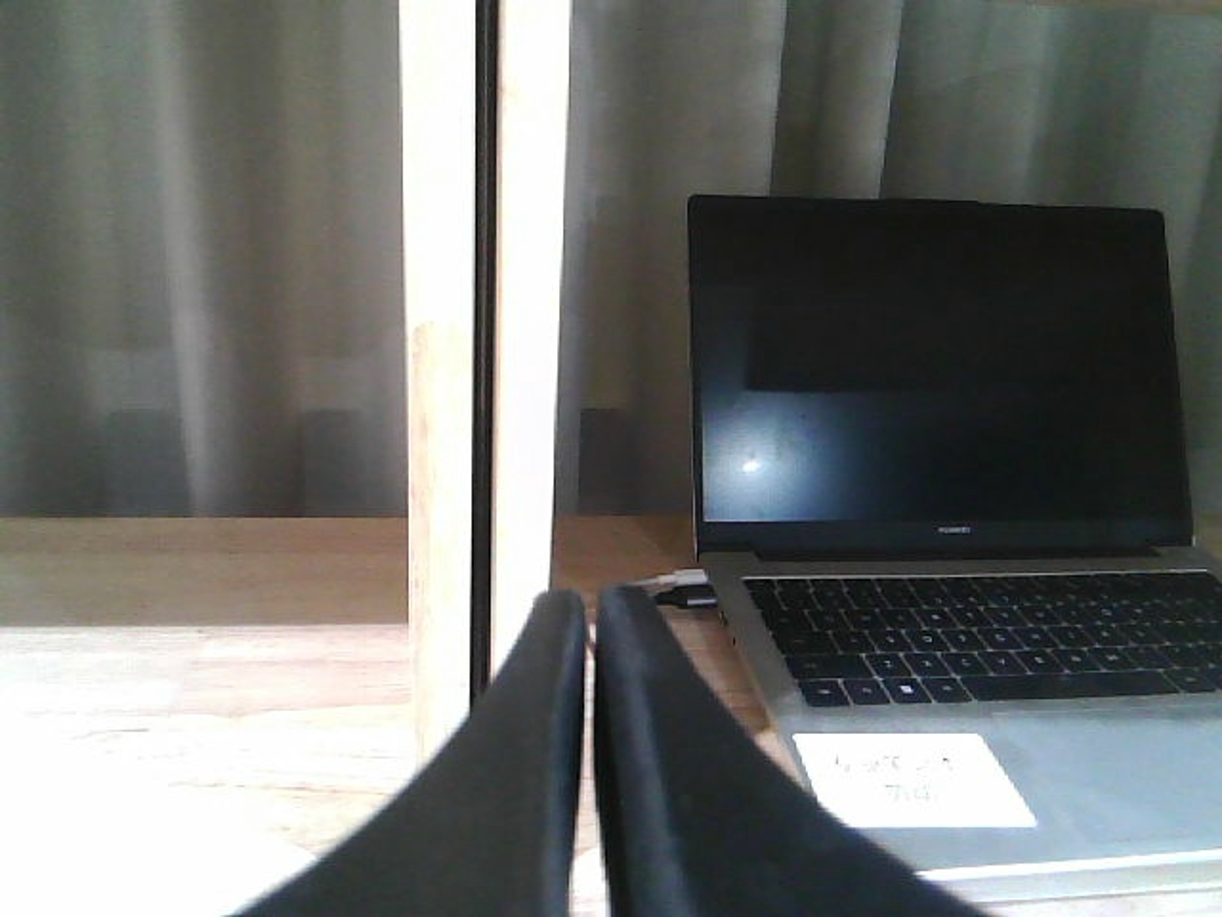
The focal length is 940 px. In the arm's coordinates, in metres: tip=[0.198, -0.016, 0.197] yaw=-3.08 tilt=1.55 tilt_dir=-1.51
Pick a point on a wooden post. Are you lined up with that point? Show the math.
Wooden post: at (442, 421)
Where the gripper would land, going straight down: (588, 650)
Error right in the picture ≈ -0.036 m
Error up in the picture ≈ 0.141 m
Picture right, in the arm's axes = (cos(yaw), sin(yaw)) = (cos(-3.08), sin(-3.08)) = (-0.998, -0.062)
Picture up, in the arm's axes = (-sin(yaw), cos(yaw)) = (0.062, -0.998)
Move = error right × picture right + error up × picture up = -0.036 × (-0.998, -0.062) + 0.141 × (0.062, -0.998) = (0.045, -0.138) m
New position = tip + move = (0.198, -0.016) + (0.045, -0.138) = (0.243, -0.154) m
Length of the move = √(0.045² + (-0.138)²) = 0.145 m
Lined up (within 0.02 m)? 0.145 ≥ 0.02, so no
